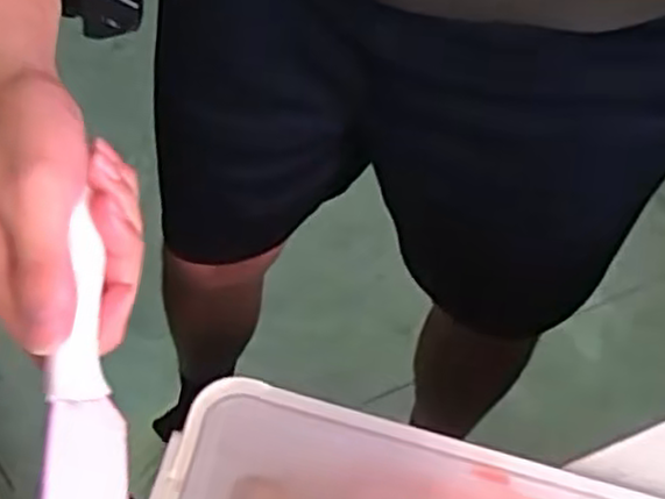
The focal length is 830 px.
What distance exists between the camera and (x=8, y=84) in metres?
0.311

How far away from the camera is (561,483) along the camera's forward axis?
495mm

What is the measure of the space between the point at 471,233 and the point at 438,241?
4.9cm

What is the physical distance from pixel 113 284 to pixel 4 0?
0.440ft

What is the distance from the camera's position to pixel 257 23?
70.9cm

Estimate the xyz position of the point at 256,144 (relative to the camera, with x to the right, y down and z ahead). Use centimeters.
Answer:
(-7.1, -9.4, 74.0)

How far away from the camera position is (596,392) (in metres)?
1.548

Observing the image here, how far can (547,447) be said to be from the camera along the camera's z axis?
4.903 ft

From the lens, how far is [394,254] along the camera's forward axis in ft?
5.648

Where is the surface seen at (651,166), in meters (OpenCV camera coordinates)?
(0.227, -0.060, 0.656)

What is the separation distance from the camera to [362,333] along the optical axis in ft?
5.438

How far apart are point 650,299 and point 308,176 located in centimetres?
108.6

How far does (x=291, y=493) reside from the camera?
17.98 inches

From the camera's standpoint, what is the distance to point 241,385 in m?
0.486

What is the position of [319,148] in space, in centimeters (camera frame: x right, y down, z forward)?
(-1.6, -8.9, 73.5)
